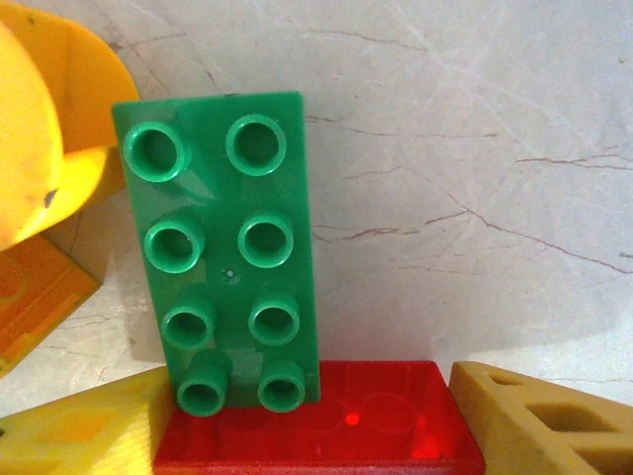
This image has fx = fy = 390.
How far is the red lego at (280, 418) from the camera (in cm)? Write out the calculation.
Physical size ≈ 6.1 cm
Edge pixels: (173, 418), (462, 418)
Size in pixels = 462 - 173 = 289 px
Depth = focal length * physical size / size in pixels = 390 * 6.1 / 289 = 8.2 cm
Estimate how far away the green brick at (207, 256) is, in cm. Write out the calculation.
Physical size ≈ 2.9 cm
Edge pixels: (145, 260), (310, 250)
Size in pixels = sqrt((310 - 145)^2 + (260 - 250)^2) = 165 px
Depth = focal length * physical size / size in pixels = 390 * 2.9 / 165 = 6.9 cm
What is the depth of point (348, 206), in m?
0.089
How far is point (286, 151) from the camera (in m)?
0.063
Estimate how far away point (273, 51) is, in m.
0.078
